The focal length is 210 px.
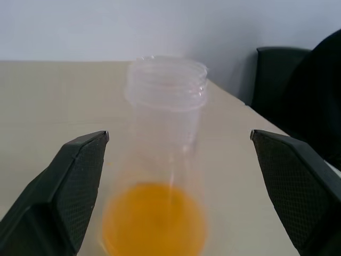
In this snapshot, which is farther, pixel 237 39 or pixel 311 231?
pixel 237 39

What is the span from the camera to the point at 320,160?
6.6 centimetres

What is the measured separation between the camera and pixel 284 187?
75mm

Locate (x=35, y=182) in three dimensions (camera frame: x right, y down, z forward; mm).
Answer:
(-37, 15, 59)

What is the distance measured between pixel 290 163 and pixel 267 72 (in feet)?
2.863

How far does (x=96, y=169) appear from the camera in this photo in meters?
0.083

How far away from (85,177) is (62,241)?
0.020m

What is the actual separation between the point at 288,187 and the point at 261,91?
0.851 m

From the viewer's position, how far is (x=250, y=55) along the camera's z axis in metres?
0.903

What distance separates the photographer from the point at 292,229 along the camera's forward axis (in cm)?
6.9

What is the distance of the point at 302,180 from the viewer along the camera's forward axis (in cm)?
6.5

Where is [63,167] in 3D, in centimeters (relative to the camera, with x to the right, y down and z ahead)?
(-3.1, 1.2, 6.3)

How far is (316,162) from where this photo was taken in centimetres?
6.5

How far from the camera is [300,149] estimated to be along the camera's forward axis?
0.226 feet

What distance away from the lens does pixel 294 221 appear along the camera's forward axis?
2.70 inches

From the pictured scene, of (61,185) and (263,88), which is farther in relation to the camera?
(263,88)

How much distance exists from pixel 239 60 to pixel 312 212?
93.3 centimetres

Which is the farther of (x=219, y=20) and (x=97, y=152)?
(x=219, y=20)

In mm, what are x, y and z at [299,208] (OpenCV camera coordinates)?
(43, 26, 67)

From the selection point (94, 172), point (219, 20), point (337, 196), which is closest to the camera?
point (337, 196)

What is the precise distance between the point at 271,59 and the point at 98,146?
91.5 cm

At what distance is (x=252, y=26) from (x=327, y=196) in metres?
0.948

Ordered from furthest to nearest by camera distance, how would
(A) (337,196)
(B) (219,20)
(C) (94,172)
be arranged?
(B) (219,20), (C) (94,172), (A) (337,196)
